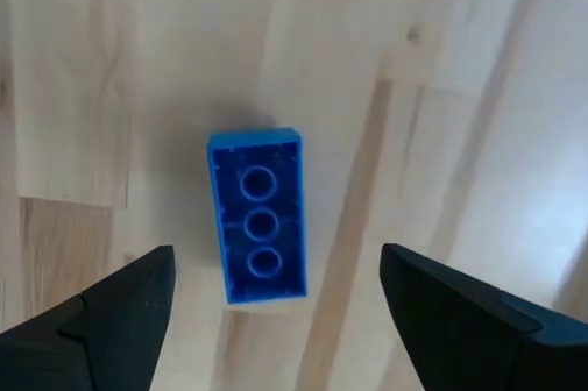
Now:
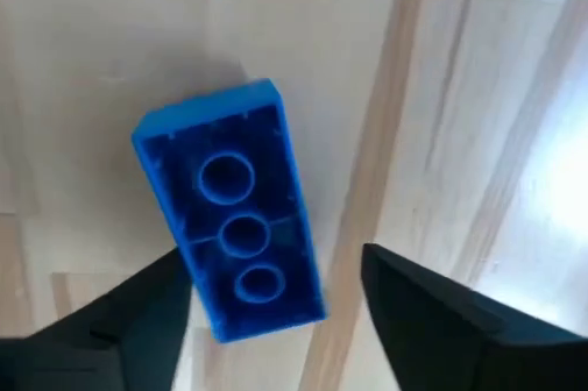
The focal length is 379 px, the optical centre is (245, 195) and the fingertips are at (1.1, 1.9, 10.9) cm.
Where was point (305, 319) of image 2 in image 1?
[293, 294]
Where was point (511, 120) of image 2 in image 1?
[451, 173]
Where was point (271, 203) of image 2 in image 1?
[282, 205]
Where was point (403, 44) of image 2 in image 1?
[380, 114]
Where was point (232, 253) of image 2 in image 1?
[251, 236]
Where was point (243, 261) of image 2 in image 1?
[257, 244]
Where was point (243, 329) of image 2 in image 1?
[247, 296]
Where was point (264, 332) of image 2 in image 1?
[262, 300]
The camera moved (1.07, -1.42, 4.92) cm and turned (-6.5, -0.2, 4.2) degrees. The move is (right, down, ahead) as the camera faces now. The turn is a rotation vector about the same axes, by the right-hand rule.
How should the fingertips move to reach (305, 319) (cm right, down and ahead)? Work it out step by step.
In image 1: (293, 294)
Lens distortion: small
With the camera's turn undone = (293, 294) rotated by (6.5, 0.2, -4.2) degrees = (299, 246)
Shift in y = 246 - 319 = -73 px
Pixels from centre = 246 - 195 = 51 px
Depth = (focal length * move down - pixels from centre * move ahead) / shift = (379 * (-1.42) - 51 * 4.92) / (-73) = (-538.18 - 250.92) / (-73) = -789.1 / (-73) = 10.8 cm
Right of the camera = (x - centre x) * depth / focal length = (305 - 245) * 10.8 / 379 = 1.7 cm
Down from the camera = (y - centre y) * depth / focal length = (319 - 195) * 10.8 / 379 = 3.5 cm
From the fingertips = (right, down, depth) - fingertips = (1.7, 3.5, 10.8) - (1.1, 1.9, 10.9) = (0.6, 1.6, -0.1) cm
Between the fingers? maybe
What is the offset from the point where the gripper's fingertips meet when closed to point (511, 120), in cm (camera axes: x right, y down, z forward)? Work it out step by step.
In image 1: (451, 173)
Lens distortion: small
With the camera's turn undone = (451, 173) rotated by (6.5, 0.2, -4.2) degrees = (452, 114)
Shift in x = 452 - 511 = -59 px
Pixels from centre = 452 - 245 = 207 px
Depth = (focal length * move right - pixels from centre * move ahead) / shift = (379 * 1.07 - 207 * 4.92) / (-59) = (405.53 - 1018.44) / (-59) = -612.91 / (-59) = 10.4 cm
Right of the camera = (x - centre x) * depth / focal length = (511 - 245) * 10.4 / 379 = 7.3 cm
Down from the camera = (y - centre y) * depth / focal length = (120 - 195) * 10.4 / 379 = -2.1 cm
From the fingertips = (right, down, depth) - fingertips = (7.3, -2.1, 10.4) - (1.1, 1.9, 10.9) = (6.2, -4.0, -0.5) cm
Between the fingers? no
